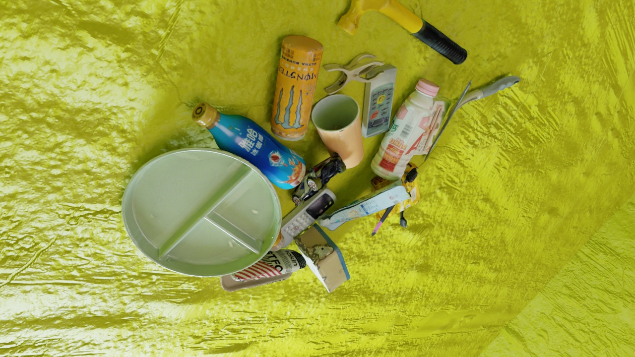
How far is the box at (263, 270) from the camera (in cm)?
88.4
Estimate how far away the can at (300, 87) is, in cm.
66.6
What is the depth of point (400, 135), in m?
0.833
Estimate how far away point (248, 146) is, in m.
0.649
